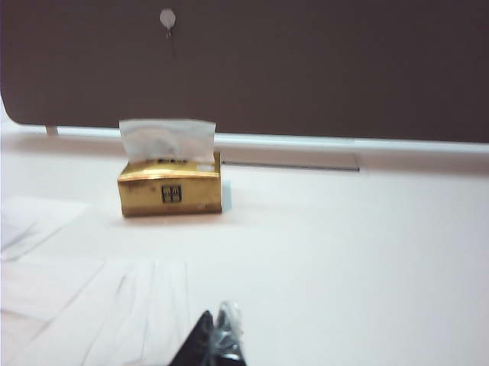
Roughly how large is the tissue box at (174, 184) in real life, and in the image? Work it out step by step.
Real size ≈ 13.1 cm
Edge pixels: (118, 187), (220, 182)
Size in pixels = √((220 - 118)² + (187 - 182)²) = 102 px
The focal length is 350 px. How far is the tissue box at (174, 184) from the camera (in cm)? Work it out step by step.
Distance = focal length × real size / size in pixels = 350 × 13.1 / 102 = 45.0 cm
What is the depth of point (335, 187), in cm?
56.3
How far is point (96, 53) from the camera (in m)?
0.718
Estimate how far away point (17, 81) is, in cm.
77.1
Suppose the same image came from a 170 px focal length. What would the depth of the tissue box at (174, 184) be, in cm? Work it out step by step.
Distance = focal length × real size / size in pixels = 170 × 13.1 / 102 = 21.8 cm
